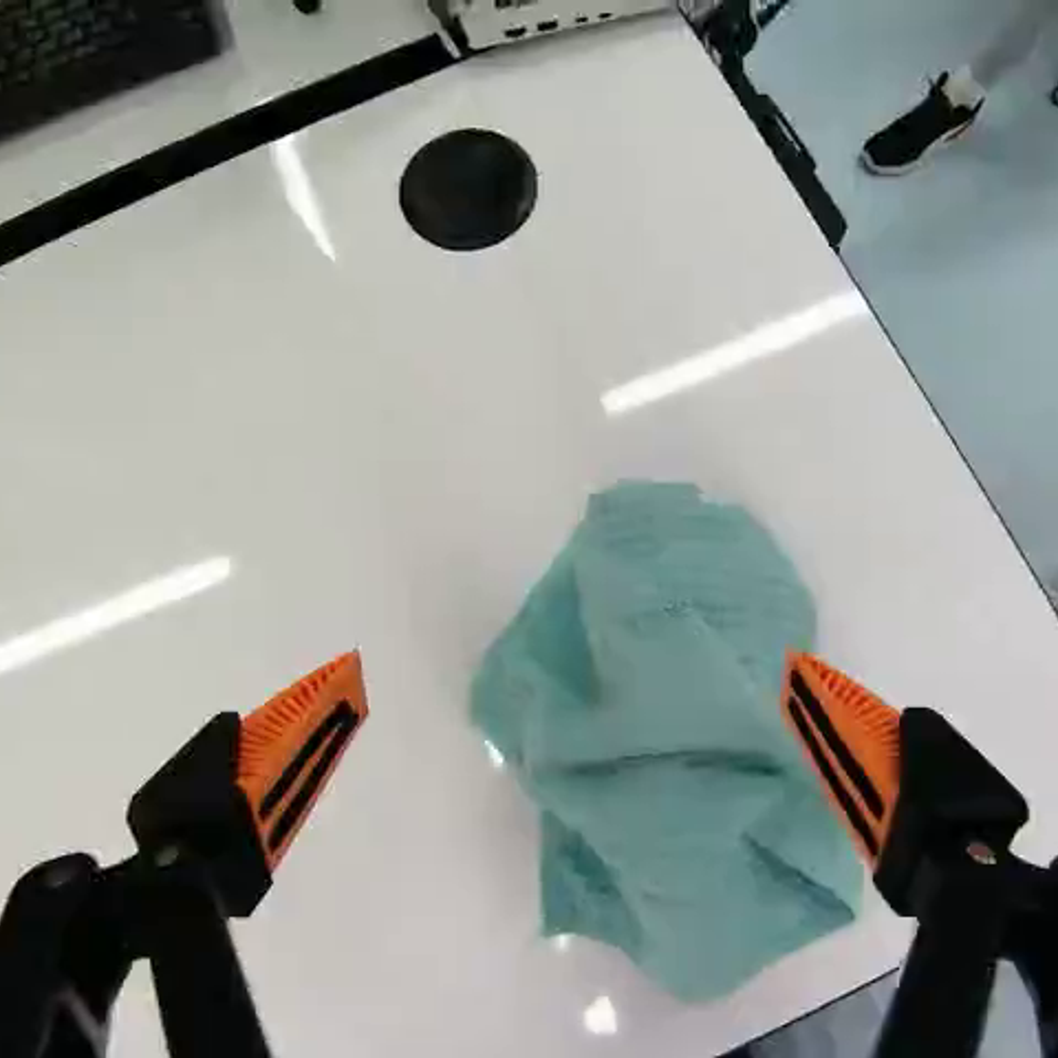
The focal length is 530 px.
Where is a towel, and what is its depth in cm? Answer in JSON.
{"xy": [668, 761], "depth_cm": 22.3}
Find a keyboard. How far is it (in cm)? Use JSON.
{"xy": [7, 100], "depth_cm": 33.2}
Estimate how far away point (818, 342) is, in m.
0.318
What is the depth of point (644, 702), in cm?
21.7
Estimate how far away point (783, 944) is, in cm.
24.4
